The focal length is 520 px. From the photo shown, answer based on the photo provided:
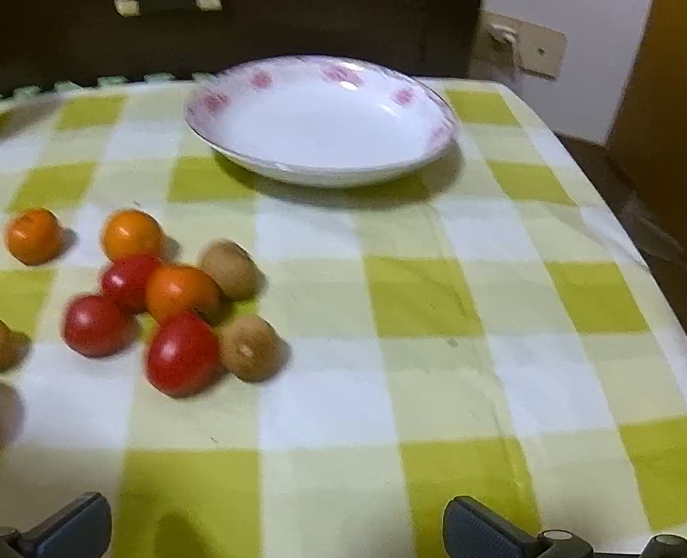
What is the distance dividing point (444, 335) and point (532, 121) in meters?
0.285

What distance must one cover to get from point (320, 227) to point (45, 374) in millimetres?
172

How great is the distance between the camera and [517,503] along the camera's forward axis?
19.2 centimetres

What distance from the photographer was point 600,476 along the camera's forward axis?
0.204 metres

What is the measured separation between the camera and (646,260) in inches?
32.20

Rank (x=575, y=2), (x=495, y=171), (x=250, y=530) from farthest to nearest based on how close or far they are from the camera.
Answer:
(x=575, y=2), (x=495, y=171), (x=250, y=530)

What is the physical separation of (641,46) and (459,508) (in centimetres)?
101.2

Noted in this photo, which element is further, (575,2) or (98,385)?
(575,2)

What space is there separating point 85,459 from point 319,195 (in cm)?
21.1

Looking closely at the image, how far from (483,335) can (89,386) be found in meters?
0.192

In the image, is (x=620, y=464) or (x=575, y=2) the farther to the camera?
(x=575, y=2)

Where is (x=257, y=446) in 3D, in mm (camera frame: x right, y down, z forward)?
(-34, 67, 200)

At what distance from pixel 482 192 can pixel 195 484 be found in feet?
0.879

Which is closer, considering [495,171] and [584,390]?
[584,390]

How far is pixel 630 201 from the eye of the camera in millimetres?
868

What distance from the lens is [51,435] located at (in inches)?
7.40

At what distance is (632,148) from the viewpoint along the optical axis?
85.9 centimetres

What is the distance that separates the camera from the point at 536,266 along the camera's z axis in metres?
0.302

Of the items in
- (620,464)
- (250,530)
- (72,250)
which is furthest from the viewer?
(72,250)

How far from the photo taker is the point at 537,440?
21.5cm

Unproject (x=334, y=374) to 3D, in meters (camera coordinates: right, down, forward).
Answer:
(-0.004, 0.043, 0.231)

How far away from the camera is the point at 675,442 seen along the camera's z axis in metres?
0.219

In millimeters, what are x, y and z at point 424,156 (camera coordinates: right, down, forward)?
(51, -76, 313)
